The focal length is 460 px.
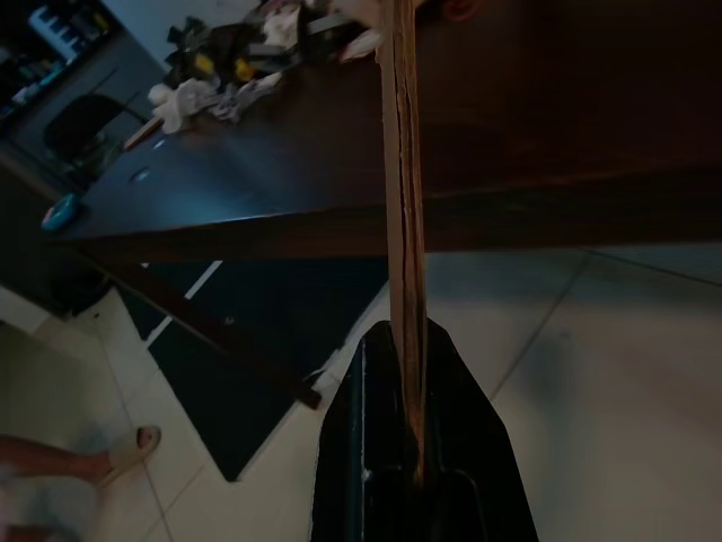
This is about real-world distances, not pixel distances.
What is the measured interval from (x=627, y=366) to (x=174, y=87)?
0.928 meters

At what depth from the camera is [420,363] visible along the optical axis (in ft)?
0.261

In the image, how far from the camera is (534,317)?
3.303 ft

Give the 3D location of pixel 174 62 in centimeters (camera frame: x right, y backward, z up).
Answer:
(-29.1, -71.5, 32.0)

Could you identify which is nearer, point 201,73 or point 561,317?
point 201,73

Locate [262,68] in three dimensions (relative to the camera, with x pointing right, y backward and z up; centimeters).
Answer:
(-13.5, -63.0, 27.3)

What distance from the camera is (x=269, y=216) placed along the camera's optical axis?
38.3 centimetres

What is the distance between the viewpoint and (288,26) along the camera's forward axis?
59.5cm

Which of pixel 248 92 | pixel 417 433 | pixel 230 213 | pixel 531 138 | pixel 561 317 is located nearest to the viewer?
pixel 417 433

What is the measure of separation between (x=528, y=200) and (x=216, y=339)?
81.0cm

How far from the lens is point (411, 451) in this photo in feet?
0.224

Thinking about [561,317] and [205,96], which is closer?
[205,96]

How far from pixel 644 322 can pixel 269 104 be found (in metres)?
0.784

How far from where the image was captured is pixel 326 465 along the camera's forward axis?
68 mm

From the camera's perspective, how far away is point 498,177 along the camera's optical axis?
0.249 m

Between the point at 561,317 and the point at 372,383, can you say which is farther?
the point at 561,317

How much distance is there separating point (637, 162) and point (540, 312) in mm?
859

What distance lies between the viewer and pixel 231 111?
62.6 centimetres

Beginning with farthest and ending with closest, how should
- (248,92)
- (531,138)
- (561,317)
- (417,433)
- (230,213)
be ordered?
(561,317), (248,92), (230,213), (531,138), (417,433)

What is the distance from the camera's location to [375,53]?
50.2cm

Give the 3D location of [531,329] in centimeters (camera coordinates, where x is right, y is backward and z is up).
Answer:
(37.6, -99.3, -13.8)

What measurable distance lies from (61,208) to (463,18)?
0.730 m

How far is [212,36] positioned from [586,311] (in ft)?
2.804
